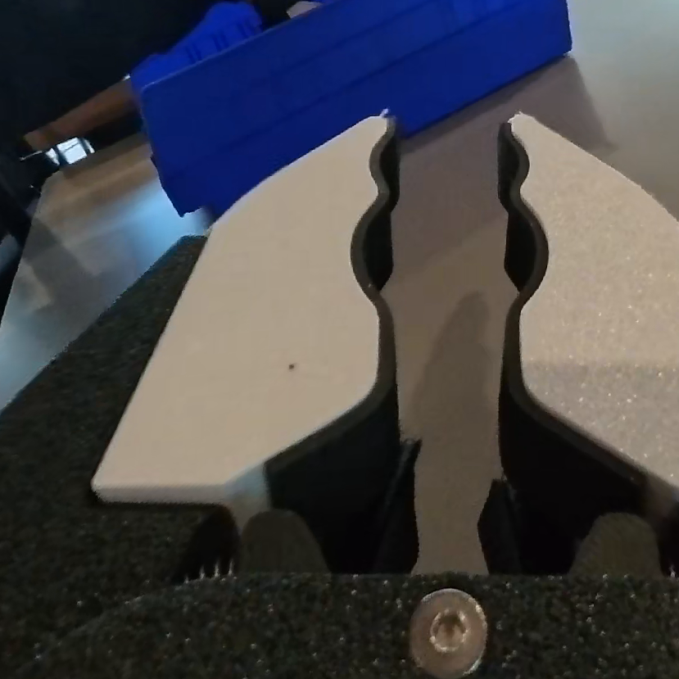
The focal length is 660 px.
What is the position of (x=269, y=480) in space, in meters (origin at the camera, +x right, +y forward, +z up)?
(-0.006, 0.070, -0.012)

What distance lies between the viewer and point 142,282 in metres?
0.091

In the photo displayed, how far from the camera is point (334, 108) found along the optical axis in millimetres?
383

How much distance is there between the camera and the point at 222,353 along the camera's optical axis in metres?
0.082

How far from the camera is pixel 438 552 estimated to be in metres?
0.210

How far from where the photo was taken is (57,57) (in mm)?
460

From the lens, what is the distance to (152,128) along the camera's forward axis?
1.165 feet

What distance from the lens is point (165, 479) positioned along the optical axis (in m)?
0.072

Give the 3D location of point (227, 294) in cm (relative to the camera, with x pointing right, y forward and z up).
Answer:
(-1.3, 8.8, 0.7)

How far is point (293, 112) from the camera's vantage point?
14.79 inches

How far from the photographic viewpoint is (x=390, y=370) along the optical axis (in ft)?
0.250
